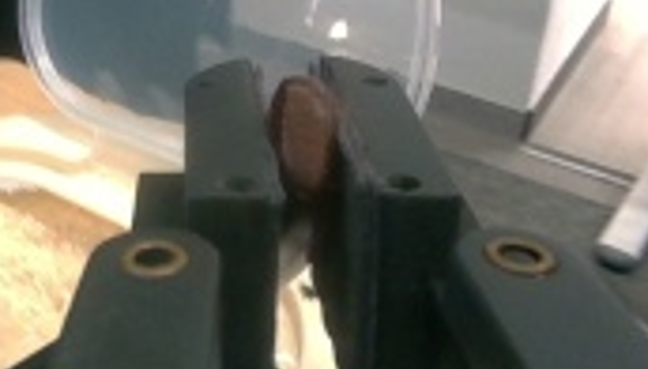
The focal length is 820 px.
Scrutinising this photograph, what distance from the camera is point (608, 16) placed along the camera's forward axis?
259.2 centimetres

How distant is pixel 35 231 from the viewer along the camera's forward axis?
284 millimetres

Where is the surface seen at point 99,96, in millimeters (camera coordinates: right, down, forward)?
(-84, -33, 299)

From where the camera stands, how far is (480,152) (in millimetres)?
1902

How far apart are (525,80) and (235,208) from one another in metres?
1.92

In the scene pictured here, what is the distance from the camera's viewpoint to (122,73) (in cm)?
29.5

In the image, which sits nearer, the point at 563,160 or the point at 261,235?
the point at 261,235

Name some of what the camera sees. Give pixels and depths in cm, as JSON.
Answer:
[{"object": "spoon", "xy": [303, 133], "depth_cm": 10.1}]

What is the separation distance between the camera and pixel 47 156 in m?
0.29

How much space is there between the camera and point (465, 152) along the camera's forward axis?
6.219 feet

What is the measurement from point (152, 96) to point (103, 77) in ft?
0.07

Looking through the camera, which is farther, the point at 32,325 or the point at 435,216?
the point at 32,325

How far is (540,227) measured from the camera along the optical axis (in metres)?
1.70

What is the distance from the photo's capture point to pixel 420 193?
3.15 inches

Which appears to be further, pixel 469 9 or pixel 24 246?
pixel 469 9

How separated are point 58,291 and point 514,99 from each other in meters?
1.79

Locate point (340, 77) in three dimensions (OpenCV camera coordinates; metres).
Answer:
(0.002, -0.015, 0.113)

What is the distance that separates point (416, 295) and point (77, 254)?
0.22 m
